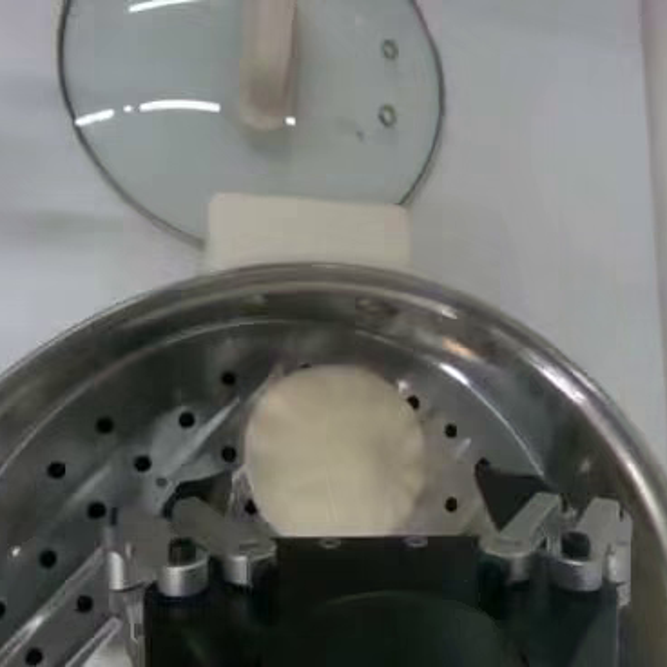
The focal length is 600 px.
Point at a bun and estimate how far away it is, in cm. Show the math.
Pixel: (334, 448)
Edges: (243, 450), (426, 450)
Size in pixels = 426 - 243 = 183 px
Actual size ≈ 6.9 cm
Distance = focal length · actual size / size in pixels = 600 · 6.9 / 183 = 22.6 cm
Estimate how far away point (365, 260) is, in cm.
21.9
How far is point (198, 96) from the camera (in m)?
0.424
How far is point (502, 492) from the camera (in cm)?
19.6
